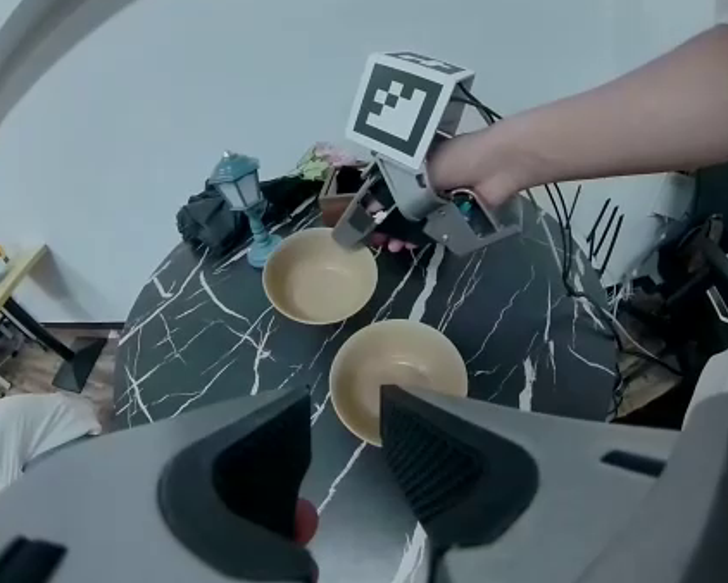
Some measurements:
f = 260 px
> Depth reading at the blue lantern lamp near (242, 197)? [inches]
approx. 12.9 inches
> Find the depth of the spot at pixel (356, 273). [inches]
approx. 11.2 inches
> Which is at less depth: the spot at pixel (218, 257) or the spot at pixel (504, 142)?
the spot at pixel (504, 142)
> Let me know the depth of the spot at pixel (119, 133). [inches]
approx. 19.8 inches
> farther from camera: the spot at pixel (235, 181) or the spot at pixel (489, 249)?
the spot at pixel (489, 249)
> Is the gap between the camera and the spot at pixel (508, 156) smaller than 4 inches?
no
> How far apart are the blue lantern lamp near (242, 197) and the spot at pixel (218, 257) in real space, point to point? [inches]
approx. 7.1 inches
